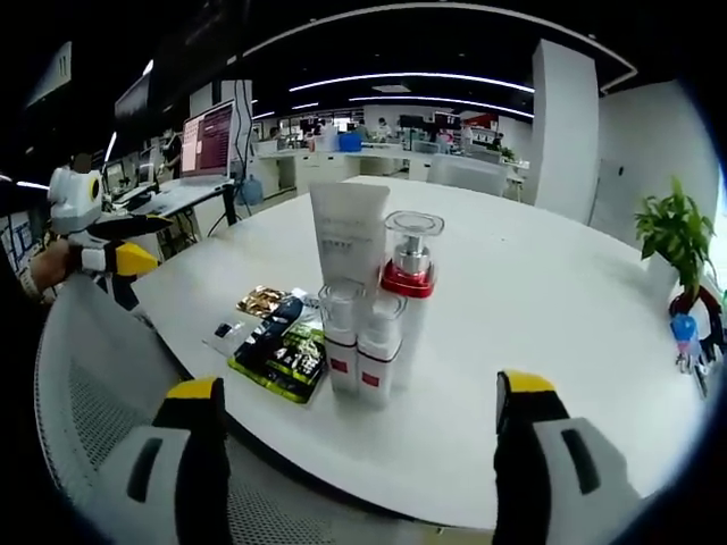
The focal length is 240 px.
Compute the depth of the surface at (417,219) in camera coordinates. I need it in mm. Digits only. 152
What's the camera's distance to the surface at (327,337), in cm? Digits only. 17.5
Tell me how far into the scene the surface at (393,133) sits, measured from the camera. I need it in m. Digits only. 4.796
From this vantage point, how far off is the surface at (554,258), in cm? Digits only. 44.9
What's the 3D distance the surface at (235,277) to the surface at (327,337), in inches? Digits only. 11.8
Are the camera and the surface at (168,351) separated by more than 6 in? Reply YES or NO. YES
